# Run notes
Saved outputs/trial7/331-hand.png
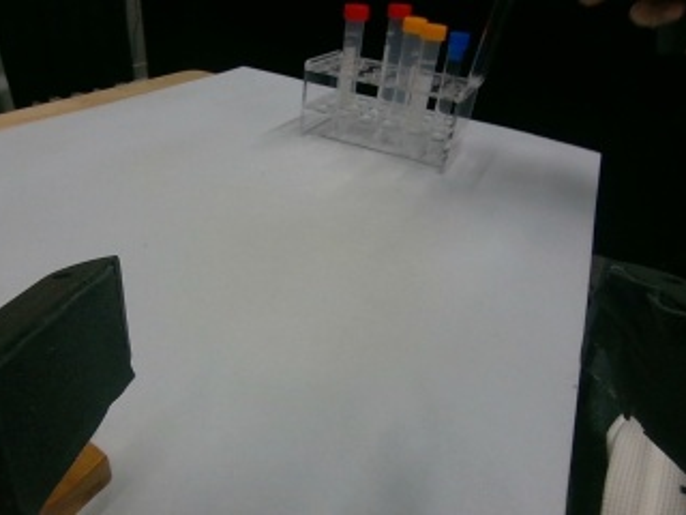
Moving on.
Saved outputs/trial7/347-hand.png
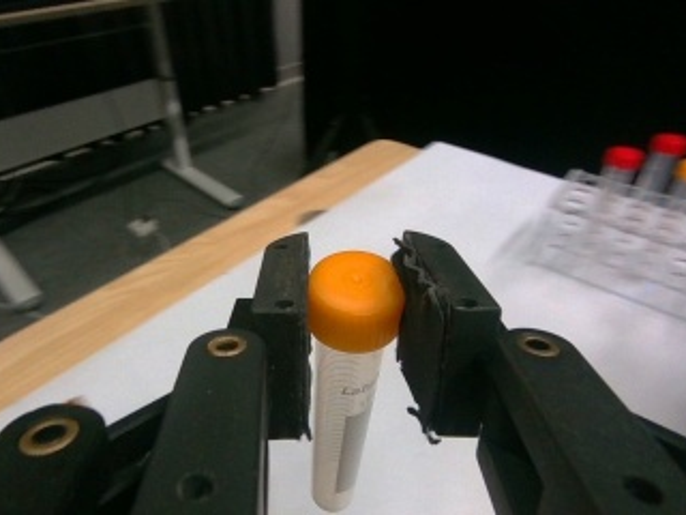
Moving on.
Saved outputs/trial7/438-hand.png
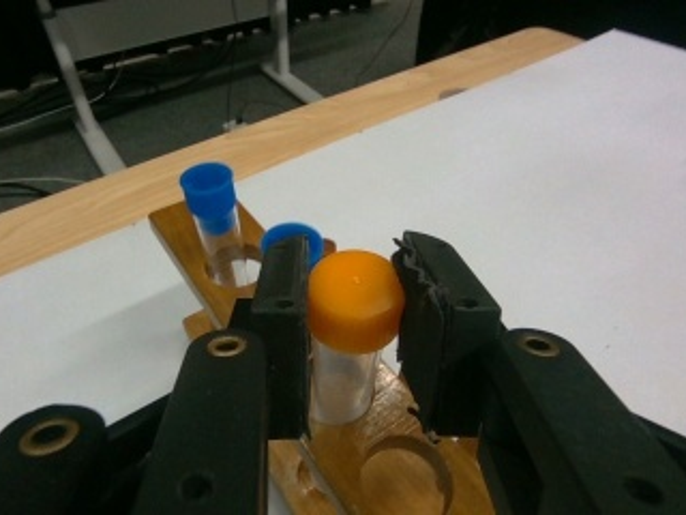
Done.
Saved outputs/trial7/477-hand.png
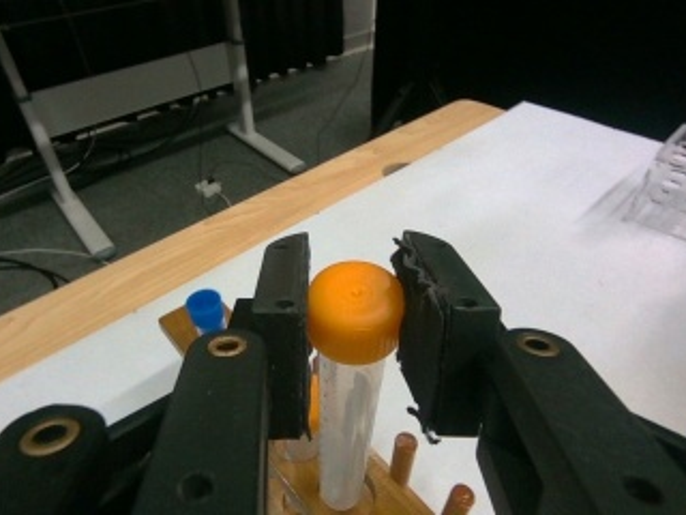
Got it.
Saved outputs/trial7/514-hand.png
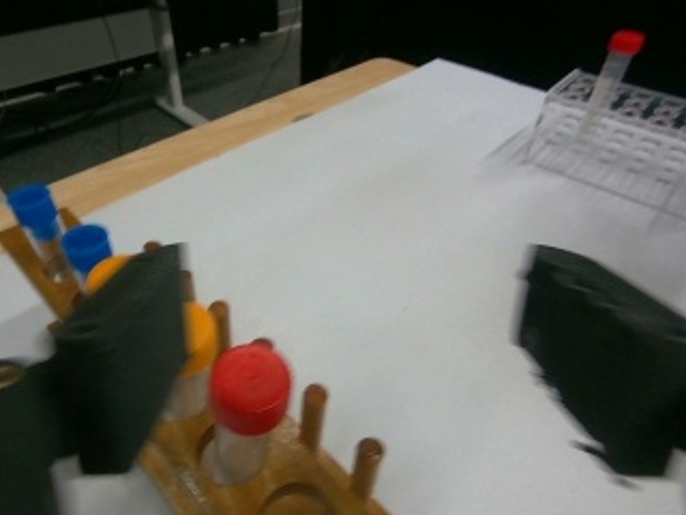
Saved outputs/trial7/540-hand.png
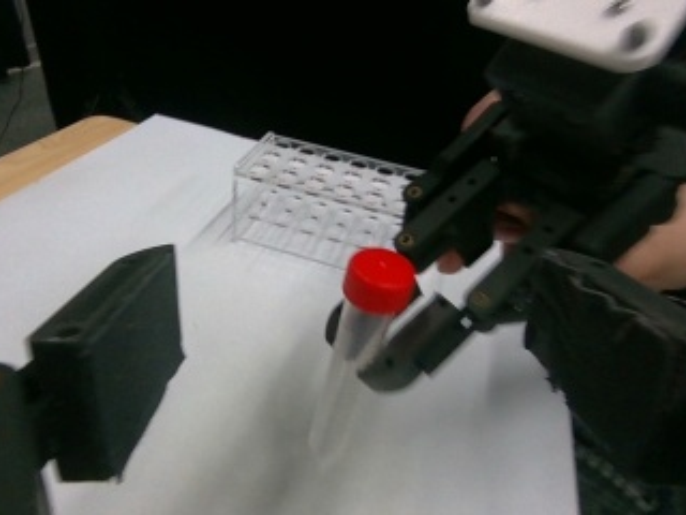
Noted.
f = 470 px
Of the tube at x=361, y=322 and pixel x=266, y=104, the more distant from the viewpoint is pixel x=266, y=104.
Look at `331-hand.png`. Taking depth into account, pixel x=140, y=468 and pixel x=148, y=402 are 3.1 cm apart.
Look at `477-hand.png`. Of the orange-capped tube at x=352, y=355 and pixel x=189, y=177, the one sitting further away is pixel x=189, y=177.
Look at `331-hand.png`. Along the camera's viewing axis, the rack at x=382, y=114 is 46.1 cm out.
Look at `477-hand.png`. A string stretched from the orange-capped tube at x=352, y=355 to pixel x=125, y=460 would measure 4.4 cm.
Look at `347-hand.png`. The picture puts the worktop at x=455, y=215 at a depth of 54.0 cm.
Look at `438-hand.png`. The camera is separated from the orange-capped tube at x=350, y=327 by 8.4 cm.
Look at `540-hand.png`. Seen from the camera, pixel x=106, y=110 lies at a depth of 139.2 cm.
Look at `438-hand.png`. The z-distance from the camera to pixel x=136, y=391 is 22.0 cm.
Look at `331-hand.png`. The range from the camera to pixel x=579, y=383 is 24.3 cm.
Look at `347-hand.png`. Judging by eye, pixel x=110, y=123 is 160.8 cm from the camera.
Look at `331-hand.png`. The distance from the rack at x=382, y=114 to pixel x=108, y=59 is 242.8 cm.
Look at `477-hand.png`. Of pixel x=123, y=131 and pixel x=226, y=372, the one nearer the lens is pixel x=226, y=372.
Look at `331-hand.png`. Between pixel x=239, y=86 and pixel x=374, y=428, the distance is 53.0 cm.
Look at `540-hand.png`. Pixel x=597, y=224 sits 16.1 cm from the camera.
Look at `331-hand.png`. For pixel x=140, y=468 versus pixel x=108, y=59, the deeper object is pixel x=108, y=59.
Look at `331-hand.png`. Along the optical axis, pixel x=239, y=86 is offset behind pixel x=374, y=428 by 40.9 cm.
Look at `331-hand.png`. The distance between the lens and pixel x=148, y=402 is 19.5 cm.
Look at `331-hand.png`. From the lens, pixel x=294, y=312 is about 25.7 cm away.
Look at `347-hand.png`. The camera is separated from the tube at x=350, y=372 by 9.6 cm.
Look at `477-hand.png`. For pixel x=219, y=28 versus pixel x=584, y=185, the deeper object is pixel x=219, y=28.
